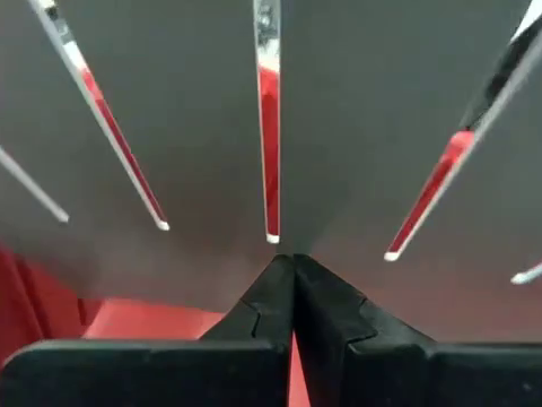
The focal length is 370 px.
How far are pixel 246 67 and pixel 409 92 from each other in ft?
0.10

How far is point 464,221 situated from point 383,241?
0.073 ft

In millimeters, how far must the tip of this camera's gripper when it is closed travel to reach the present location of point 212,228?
31

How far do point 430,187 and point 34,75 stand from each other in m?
0.10

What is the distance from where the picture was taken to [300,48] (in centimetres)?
6.7

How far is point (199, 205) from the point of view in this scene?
11.2 cm

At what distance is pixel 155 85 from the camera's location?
0.257ft

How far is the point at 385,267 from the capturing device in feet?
0.39

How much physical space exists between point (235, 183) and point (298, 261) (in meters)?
0.03

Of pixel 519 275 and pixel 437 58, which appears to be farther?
pixel 519 275

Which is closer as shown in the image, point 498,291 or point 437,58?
point 437,58

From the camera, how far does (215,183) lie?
4.03 inches

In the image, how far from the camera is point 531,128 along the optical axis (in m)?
0.07

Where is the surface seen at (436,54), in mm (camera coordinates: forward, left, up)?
(64, -29, 26)

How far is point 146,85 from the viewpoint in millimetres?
79

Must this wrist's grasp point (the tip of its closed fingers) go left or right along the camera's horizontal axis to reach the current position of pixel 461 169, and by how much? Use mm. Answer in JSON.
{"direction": "right", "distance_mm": 36}

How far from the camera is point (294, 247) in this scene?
0.386 feet

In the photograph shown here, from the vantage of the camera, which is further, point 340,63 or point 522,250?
point 522,250

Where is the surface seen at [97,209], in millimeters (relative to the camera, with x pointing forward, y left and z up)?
(124, 60, -2)

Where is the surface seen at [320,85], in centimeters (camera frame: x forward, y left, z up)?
(7.3, -1.0, 2.3)

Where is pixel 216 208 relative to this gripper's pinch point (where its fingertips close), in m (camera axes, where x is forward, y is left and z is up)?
(0.002, 0.024, 0.018)

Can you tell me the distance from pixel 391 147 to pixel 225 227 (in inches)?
2.33

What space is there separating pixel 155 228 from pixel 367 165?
77mm

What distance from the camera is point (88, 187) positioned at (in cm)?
11.4
